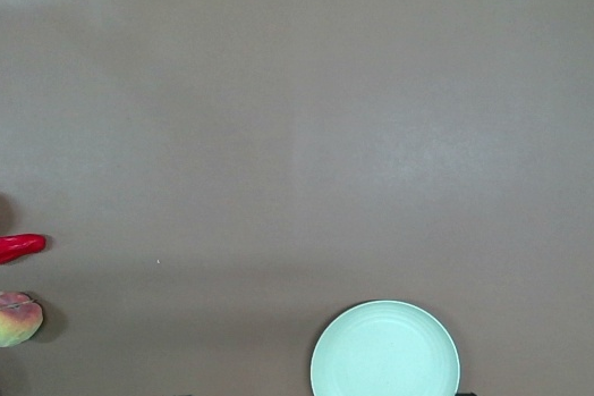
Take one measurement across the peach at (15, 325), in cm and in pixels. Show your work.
Actual size ≈ 7.3 cm
Edge pixels: (15, 293), (15, 344)
Apparent size = 344 − 293 = 51 px
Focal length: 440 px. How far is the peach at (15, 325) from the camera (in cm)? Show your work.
Depth = focal length × actual size ÷ apparent size = 440 × 7.3 ÷ 51 = 63.0 cm
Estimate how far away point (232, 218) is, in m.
0.65
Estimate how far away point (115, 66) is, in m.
0.63
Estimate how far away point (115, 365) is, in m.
0.67
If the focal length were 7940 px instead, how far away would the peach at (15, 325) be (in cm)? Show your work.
Depth = focal length × actual size ÷ apparent size = 7940 × 7.3 ÷ 51 = 1136.5 cm
